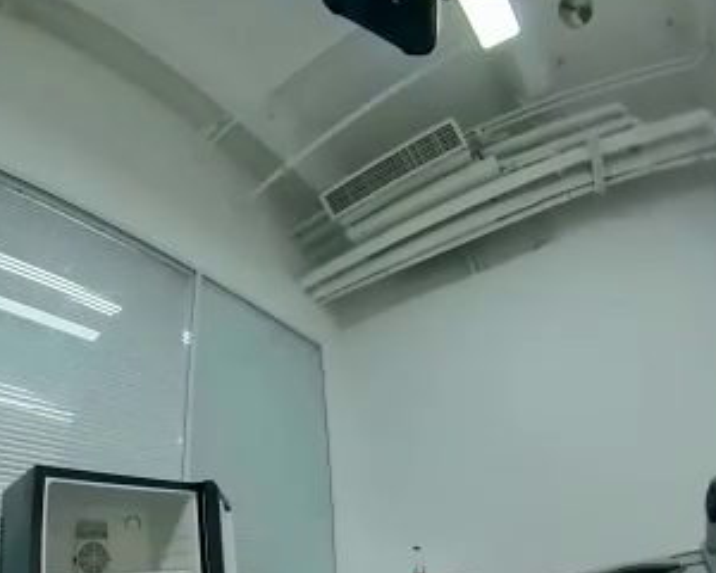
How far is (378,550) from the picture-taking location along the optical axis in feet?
5.501

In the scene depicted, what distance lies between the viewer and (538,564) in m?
1.401

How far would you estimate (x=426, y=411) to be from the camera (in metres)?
2.090

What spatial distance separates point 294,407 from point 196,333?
73.8 cm

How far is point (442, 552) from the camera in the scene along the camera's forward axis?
5.164 feet

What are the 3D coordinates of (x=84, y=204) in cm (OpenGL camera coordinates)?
(-110.1, 43.2, -130.5)

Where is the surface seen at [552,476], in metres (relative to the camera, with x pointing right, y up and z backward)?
(1.037, -0.865, -1.634)

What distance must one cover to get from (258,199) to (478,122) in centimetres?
154.2

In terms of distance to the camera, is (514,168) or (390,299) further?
(390,299)

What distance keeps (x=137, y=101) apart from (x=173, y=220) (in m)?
0.889

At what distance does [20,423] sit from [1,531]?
38.0 centimetres

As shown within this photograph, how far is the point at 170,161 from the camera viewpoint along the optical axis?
1.947 metres

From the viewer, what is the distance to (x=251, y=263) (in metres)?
2.181

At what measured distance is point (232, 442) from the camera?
1436mm

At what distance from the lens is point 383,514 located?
180.0cm

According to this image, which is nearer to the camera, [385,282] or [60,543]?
[60,543]

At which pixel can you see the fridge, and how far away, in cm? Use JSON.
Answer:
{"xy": [106, 552], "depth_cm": 55.5}

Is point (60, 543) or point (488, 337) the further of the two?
point (488, 337)
